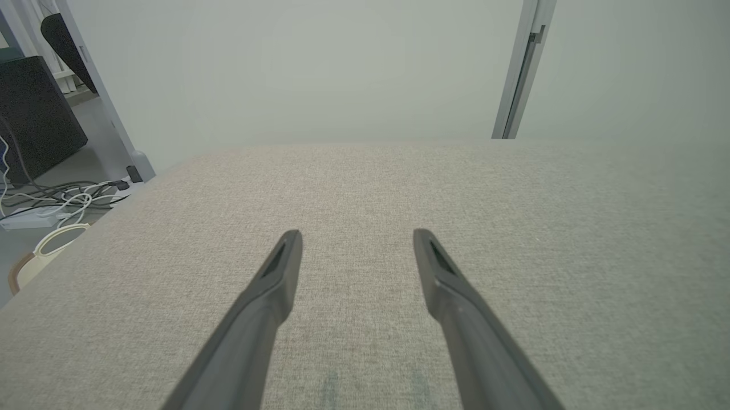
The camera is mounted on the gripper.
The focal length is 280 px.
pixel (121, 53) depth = 0.576 meters
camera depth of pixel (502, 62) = 0.597 meters
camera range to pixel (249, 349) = 0.063 meters
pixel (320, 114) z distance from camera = 0.664 meters
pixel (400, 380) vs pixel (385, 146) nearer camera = pixel (400, 380)
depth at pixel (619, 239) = 0.224 meters
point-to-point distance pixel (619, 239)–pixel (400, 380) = 0.212 meters
